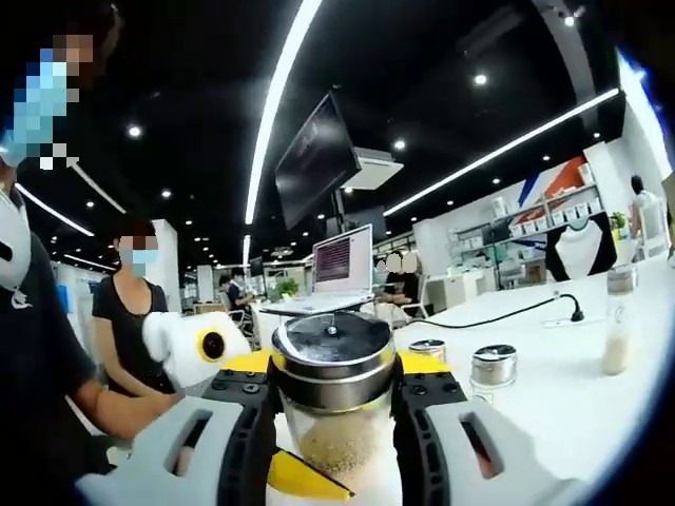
How far from the camera would you say the steel lid at pixel column 333, row 353 is in m?
0.08 metres
What is the depth value of the laptop at pixel column 343, row 269 in m?
0.81 metres
So how far is the steel lid at pixel column 333, row 353 from the laptop at pixel column 343, row 269 in m?
0.74 metres
What's the distance from my viewpoint to the surface at column 462, row 90 in m?
1.90 metres
Which is the far one, the surface at column 284, row 113 or the surface at column 284, row 63?
The surface at column 284, row 113
